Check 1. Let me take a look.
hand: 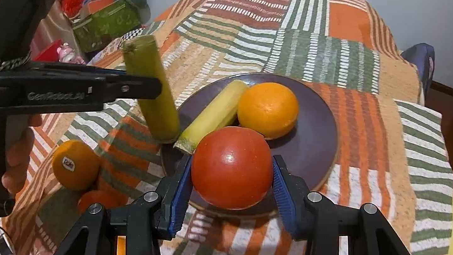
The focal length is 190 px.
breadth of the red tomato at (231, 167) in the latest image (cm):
4.5
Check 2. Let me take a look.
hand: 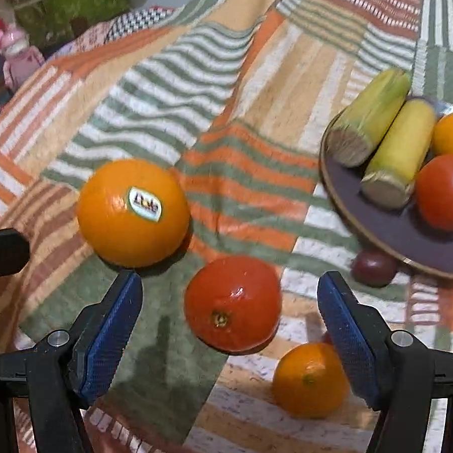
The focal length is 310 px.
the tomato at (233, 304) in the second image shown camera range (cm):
12.2
